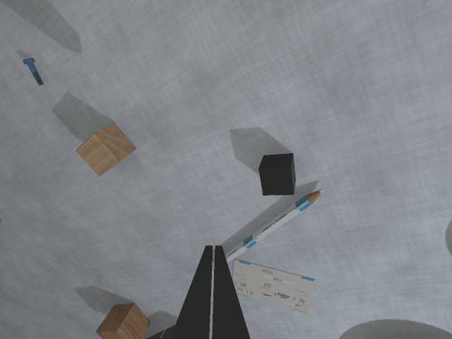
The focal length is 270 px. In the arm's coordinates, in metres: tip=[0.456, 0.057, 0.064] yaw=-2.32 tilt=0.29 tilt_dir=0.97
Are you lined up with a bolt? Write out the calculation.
Bolt: pixel (33, 70)
Spot straight below the gripper: (250, 167)
Gap right in the image ~ -0.202 m
Gap up in the image ~ 0.062 m
Image right, in the arm's axes = (cos(yaw), sin(yaw)) = (cos(-2.32), sin(-2.32)) = (-0.681, -0.732)
Image up, in the arm's axes = (-sin(yaw), cos(yaw)) = (0.732, -0.681)
Move = gap right * image right + gap up * image up = -0.202 * (-0.681, -0.732) + 0.062 * (0.732, -0.681) = (0.183, 0.106) m
New position = tip + move = (0.456, 0.057) + (0.183, 0.106) = (0.639, 0.163) m
Distance to move = sqrt(0.183**2 + 0.106**2) = 0.211 m
Lined up (within 0.02 m)? 0.211 >= 0.02, so no
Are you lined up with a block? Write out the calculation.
Block: pixel (277, 174)
Spot straight below the gripper: (250, 167)
Gap right in the image ~ 0.024 m
Gap up in the image ~ 0.012 m, ignoring height (the point only appears below the landing spot because of the viewpoint)
Image right, in the arm's axes = (cos(yaw), sin(yaw)) = (cos(-2.32), sin(-2.32)) = (-0.681, -0.732)
Image up, in the arm's axes = (-sin(yaw), cos(yaw)) = (0.732, -0.681)
Move = gap right * image right + gap up * image up = 0.024 * (-0.681, -0.732) + 0.012 * (0.732, -0.681) = (-0.008, -0.026) m
New position = tip + move = (0.456, 0.057) + (-0.008, -0.026) = (0.448, 0.031) m
Distance to move = sqrt((-0.008)**2 + (-0.026)**2) = 0.027 m
Lined up (within 0.02 m)? 0.027 >= 0.02, so no
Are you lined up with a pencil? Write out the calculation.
Pencil: pixel (273, 224)
Spot straight below the gripper: (250, 167)
Gap right in the image ~ 0.027 m
Gap up in the image ~ -0.048 m
Image right, in the arm's axes = (cos(yaw), sin(yaw)) = (cos(-2.32), sin(-2.32)) = (-0.681, -0.732)
Image up, in the arm's axes = (-sin(yaw), cos(yaw)) = (0.732, -0.681)
Move = gap right * image right + gap up * image up = 0.027 * (-0.681, -0.732) + (-0.048) * (0.732, -0.681) = (-0.054, 0.013) m
New position = tip + move = (0.456, 0.057) + (-0.054, 0.013) = (0.402, 0.070) m
Distance to move = sqrt((-0.054)**2 + 0.013**2) = 0.056 m
Lined up (within 0.02 m)? 0.056 >= 0.02, so no
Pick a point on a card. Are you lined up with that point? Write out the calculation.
Card: pixel (273, 285)
Spot straight below the gripper: (250, 167)
Gap right in the image ~ 0.038 m
Gap up in the image ~ -0.137 m
Image right, in the arm's axes = (cos(yaw), sin(yaw)) = (cos(-2.32), sin(-2.32)) = (-0.681, -0.732)
Image up, in the arm's axes = (-sin(yaw), cos(yaw)) = (0.732, -0.681)
Move = gap right * image right + gap up * image up = 0.038 * (-0.681, -0.732) + (-0.137) * (0.732, -0.681) = (-0.126, 0.065) m
New position = tip + move = (0.456, 0.057) + (-0.126, 0.065) = (0.330, 0.122) m
Distance to move = sqrt((-0.126)**2 + 0.065**2) = 0.142 m
Lined up (within 0.02 m)? 0.142 >= 0.02, so no
